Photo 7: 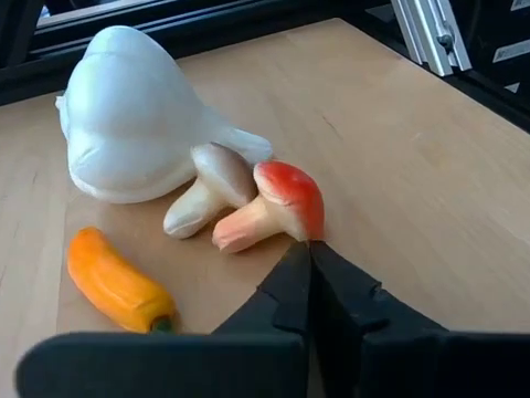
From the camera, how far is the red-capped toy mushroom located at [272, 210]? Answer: approx. 4 in
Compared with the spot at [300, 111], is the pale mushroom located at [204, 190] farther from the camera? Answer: no
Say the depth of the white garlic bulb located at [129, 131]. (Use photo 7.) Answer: approx. 5 in
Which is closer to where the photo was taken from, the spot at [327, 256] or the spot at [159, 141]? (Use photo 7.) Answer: the spot at [327, 256]
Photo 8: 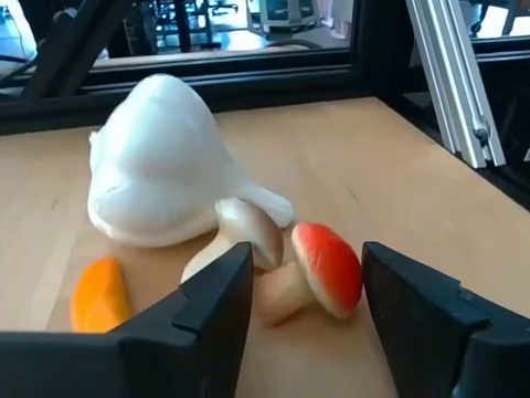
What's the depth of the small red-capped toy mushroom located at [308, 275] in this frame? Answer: approx. 4 in
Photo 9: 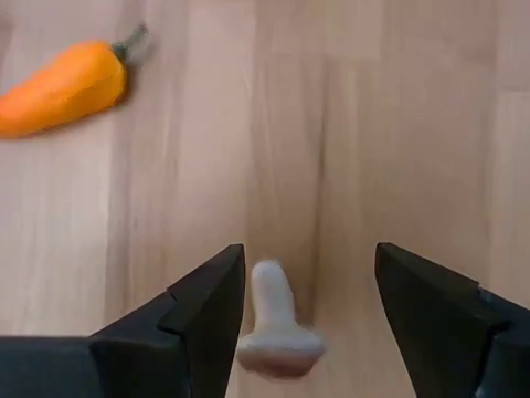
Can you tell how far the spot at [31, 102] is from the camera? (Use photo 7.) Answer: approx. 9 in
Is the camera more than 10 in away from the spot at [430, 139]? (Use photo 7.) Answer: no
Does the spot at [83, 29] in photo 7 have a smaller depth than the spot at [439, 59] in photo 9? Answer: no
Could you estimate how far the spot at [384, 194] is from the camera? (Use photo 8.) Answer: approx. 6 in
